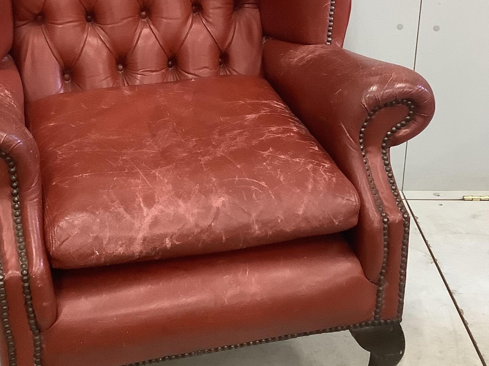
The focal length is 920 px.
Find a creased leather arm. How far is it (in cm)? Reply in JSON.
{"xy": [8, 199], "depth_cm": 132.8}
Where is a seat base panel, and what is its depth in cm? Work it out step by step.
Location: (203, 304)
Edges: (41, 335), (365, 278)
Span in the image = √((365 - 41)² + (335 - 278)²) = 329 px
True span ≈ 49.0 cm
Distance from the camera = focal length × true span / span in the image = 920 × 49.0 / 329 = 137.0 cm
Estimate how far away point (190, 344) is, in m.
1.38
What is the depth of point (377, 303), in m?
1.44
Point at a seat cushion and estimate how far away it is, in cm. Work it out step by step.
Location: (180, 171)
Edges: (41, 171), (347, 180)
Span in the image = √((347 - 41)² + (180 - 171)²) = 306 px
True span ≈ 46.9 cm
Distance from the camera = focal length × true span / span in the image = 920 × 46.9 / 306 = 141.0 cm
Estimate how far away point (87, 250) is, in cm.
131.1
